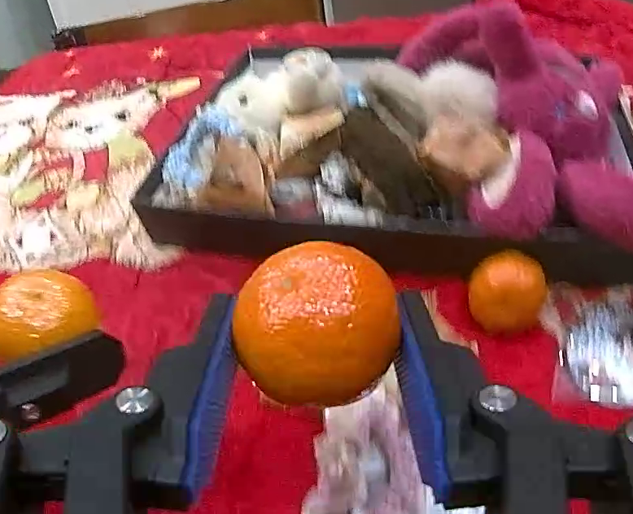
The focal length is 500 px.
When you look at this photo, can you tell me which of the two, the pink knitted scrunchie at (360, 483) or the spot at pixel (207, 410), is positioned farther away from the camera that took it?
My answer is the pink knitted scrunchie at (360, 483).

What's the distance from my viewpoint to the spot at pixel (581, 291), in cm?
The spot at pixel (581, 291) sits about 24.4 centimetres away.

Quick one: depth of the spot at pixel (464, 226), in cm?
I'd say 24.1 centimetres.

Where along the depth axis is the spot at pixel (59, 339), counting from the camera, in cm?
I'd estimate 13.3 centimetres.

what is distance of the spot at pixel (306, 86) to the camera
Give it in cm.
Depth: 32.4 centimetres.

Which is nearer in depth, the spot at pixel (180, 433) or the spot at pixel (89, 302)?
The spot at pixel (180, 433) is closer.

